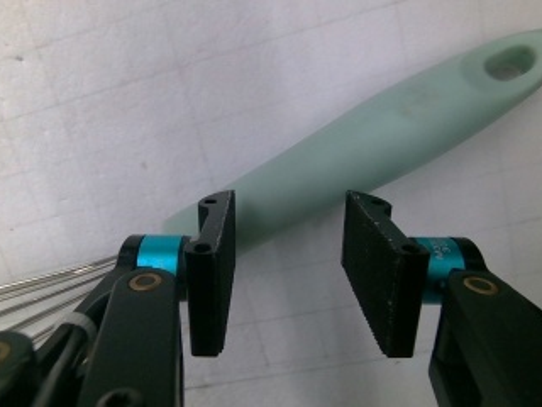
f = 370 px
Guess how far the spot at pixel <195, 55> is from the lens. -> 12.1 centimeters
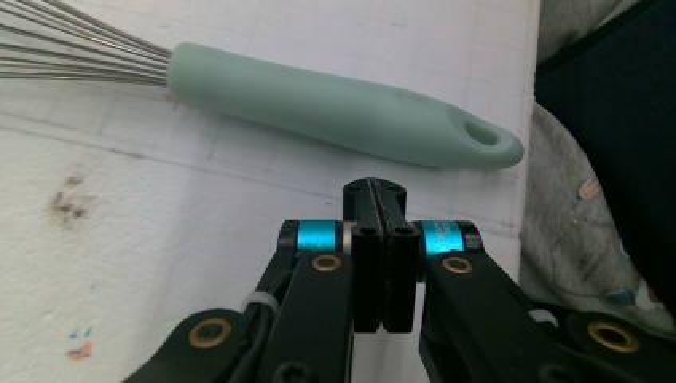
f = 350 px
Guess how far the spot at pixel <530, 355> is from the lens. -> 4.9 centimeters
